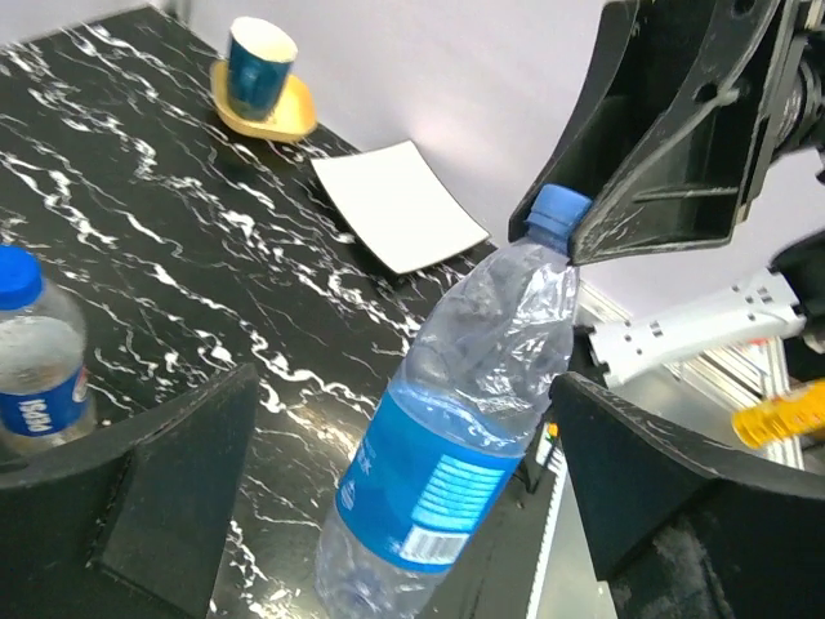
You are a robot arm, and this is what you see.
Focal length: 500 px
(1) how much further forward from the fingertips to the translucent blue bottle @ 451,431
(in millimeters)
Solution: Approx. 14 millimeters.
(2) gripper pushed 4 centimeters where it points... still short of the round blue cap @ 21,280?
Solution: Yes
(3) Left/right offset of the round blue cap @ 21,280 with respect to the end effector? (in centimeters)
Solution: Estimate: 19.8 centimeters to the left.
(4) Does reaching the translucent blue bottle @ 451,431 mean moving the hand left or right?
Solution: From what I can see, right.
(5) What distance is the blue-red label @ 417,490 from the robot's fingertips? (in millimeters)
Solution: It measures 77 millimeters.
